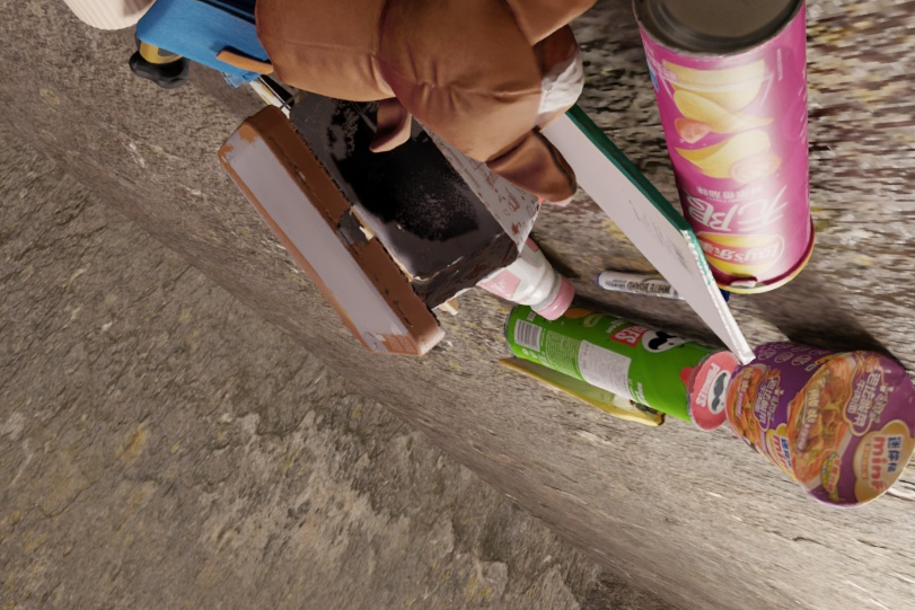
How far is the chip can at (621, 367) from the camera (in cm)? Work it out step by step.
Edge pixels: (505, 325), (726, 392)
Real size across the view ≈ 21.3 cm
Size in pixels = √((726 − 505)² + (392 − 325)²) = 231 px
Focal length ≈ 1040 px
Depth = focal length × real size / size in pixels = 1040 × 21.3 / 231 = 95.9 cm
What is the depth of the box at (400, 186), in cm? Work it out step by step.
Edge pixels: (291, 115), (522, 248)
Real size across the view ≈ 20.6 cm
Size in pixels = √((522 − 291)² + (248 − 115)²) = 267 px
Depth = focal length × real size / size in pixels = 1040 × 20.6 / 267 = 80.2 cm
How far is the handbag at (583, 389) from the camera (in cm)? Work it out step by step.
Edge pixels: (500, 359), (662, 424)
Real size across the view ≈ 19.0 cm
Size in pixels = √((662 − 500)² + (424 − 359)²) = 175 px
Depth = focal length × real size / size in pixels = 1040 × 19.0 / 175 = 112.9 cm
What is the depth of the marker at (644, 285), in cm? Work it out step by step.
Edge pixels: (596, 279), (677, 291)
Real size across the view ≈ 6.5 cm
Size in pixels = √((677 − 596)² + (291 − 279)²) = 82 px
Depth = focal length × real size / size in pixels = 1040 × 6.5 / 82 = 82.4 cm
